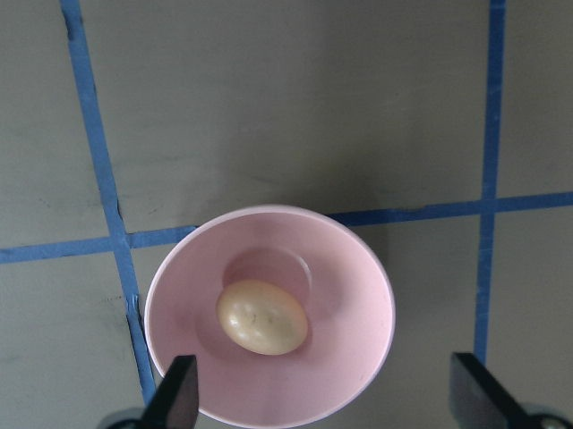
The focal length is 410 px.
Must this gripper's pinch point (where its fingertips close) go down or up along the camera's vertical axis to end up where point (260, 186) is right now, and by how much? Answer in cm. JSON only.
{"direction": "up", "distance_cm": 7.6}

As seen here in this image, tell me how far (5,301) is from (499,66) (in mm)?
344

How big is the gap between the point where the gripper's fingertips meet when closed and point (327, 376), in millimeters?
104

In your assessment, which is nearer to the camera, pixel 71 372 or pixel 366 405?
pixel 71 372

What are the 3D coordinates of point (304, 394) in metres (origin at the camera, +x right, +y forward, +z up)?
(0.009, 0.253, -0.111)

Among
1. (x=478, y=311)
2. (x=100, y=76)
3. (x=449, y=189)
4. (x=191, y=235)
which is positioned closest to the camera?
(x=191, y=235)

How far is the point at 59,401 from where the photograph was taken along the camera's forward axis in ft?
0.955

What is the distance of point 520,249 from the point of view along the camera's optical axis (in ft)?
0.925

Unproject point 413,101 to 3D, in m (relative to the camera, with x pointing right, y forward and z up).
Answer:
(0.074, 0.250, 0.068)

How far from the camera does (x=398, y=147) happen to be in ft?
0.844

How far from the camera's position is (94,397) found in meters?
0.292

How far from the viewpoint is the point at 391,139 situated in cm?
25.6

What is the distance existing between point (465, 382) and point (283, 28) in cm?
19.9

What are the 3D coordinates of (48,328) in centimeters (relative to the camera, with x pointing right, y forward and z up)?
(-16.1, 27.5, -7.7)

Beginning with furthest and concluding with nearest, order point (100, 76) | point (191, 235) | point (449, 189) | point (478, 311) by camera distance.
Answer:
point (478, 311) > point (449, 189) > point (100, 76) > point (191, 235)

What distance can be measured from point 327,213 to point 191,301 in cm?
10.0

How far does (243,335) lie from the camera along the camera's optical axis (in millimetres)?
245

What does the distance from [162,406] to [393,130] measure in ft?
0.659

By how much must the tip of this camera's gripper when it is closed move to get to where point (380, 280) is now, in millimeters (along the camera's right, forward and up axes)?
(37, 64, 22)

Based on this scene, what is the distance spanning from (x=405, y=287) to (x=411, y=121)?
0.367 feet

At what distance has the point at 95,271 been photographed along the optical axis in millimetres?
266

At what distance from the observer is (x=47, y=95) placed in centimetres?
23.6

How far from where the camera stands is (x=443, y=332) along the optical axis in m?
0.296

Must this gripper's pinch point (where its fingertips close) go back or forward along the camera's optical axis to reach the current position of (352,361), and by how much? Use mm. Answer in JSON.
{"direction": "forward", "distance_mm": 89}

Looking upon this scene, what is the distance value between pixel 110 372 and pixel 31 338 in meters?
0.056

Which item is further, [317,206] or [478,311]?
[478,311]

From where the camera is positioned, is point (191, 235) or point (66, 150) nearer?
point (191, 235)
